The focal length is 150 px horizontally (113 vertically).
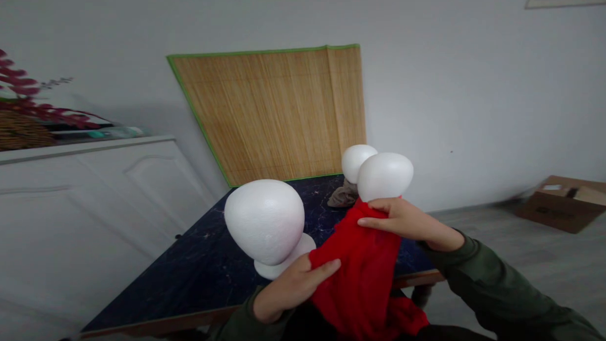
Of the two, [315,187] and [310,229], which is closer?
[310,229]

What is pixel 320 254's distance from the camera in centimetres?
20.8

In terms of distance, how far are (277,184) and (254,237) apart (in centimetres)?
13.9

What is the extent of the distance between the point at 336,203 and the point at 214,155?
745mm

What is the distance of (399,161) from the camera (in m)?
0.415

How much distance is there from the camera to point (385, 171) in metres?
0.403

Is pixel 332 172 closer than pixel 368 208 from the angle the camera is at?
No

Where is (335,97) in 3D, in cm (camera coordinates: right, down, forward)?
(16.8, -49.2, 79.3)

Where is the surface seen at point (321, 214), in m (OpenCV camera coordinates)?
(0.074, 0.224, 0.586)

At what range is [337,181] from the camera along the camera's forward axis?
861mm

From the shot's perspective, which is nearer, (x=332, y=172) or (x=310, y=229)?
(x=310, y=229)

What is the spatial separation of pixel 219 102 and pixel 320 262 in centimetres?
95.7

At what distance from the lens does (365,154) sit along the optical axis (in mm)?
598

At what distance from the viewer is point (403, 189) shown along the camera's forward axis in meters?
0.410

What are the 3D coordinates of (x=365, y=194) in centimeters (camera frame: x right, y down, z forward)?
(18.8, 9.3, 43.7)

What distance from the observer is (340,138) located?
87.2 cm

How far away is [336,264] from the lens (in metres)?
0.196

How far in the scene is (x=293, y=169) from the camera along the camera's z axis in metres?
0.957

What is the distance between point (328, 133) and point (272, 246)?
75.9 centimetres

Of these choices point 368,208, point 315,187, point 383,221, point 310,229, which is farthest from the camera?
point 315,187

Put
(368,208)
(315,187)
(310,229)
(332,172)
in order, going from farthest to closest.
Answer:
1. (332,172)
2. (315,187)
3. (310,229)
4. (368,208)

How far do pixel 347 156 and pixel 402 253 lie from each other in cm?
45.5

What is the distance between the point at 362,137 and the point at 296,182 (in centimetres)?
53.7
